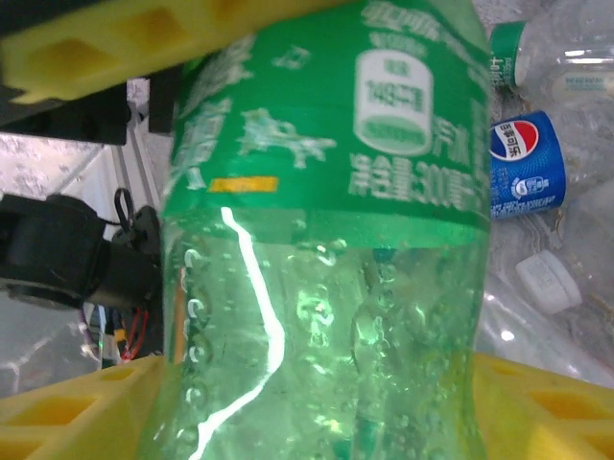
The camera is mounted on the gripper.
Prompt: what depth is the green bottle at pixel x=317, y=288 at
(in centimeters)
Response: 5.9 centimeters

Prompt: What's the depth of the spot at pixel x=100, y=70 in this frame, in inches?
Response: 2.0 inches

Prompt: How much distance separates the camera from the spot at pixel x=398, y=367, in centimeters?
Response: 6.1 centimeters

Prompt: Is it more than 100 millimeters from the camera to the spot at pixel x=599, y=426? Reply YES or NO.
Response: NO

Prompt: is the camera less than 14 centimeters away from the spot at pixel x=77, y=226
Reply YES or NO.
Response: NO

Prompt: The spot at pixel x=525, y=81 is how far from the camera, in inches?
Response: 9.3 inches

